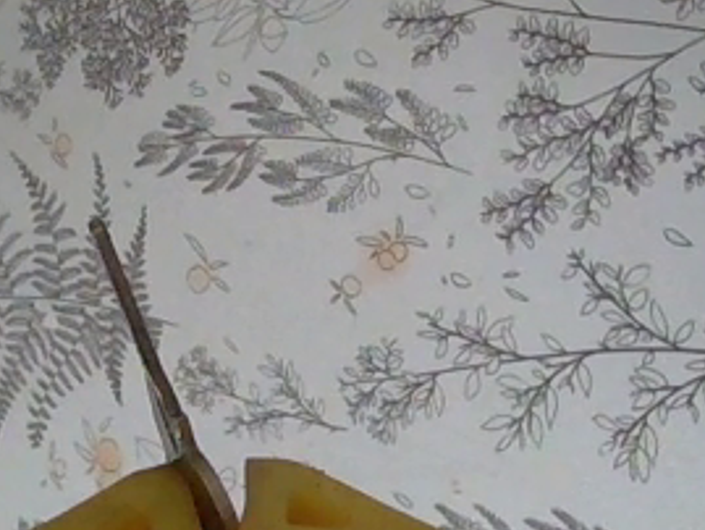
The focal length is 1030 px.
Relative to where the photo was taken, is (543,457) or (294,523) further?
(543,457)

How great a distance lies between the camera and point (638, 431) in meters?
0.228

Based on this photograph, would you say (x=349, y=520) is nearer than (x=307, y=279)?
Yes

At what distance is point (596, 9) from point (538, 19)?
13mm

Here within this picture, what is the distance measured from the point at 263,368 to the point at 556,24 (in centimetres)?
11.9

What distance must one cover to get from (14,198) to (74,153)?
3.5cm

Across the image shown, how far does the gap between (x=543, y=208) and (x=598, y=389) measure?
4.0cm

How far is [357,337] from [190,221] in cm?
6.5

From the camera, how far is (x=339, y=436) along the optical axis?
0.887 ft

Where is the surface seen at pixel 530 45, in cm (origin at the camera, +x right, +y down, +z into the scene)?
(4.0, -5.0, 23.7)

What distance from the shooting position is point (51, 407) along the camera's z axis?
33.5 centimetres

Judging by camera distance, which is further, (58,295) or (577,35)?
(58,295)

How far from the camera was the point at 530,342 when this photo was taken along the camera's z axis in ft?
0.790

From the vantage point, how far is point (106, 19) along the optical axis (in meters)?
0.315

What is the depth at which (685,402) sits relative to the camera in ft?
0.730

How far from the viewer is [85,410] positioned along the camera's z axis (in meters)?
0.325

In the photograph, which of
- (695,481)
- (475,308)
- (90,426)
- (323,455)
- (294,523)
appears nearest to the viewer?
(294,523)

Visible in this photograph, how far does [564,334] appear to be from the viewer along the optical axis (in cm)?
23.6

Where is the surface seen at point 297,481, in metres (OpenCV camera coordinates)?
(-0.005, 0.018, 0.089)

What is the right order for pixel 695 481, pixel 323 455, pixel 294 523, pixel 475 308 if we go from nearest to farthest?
pixel 294 523
pixel 695 481
pixel 475 308
pixel 323 455

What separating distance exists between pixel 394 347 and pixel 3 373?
0.518 feet

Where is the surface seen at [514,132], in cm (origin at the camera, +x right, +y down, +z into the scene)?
(3.7, -3.1, 24.0)

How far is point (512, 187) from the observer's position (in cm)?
24.1
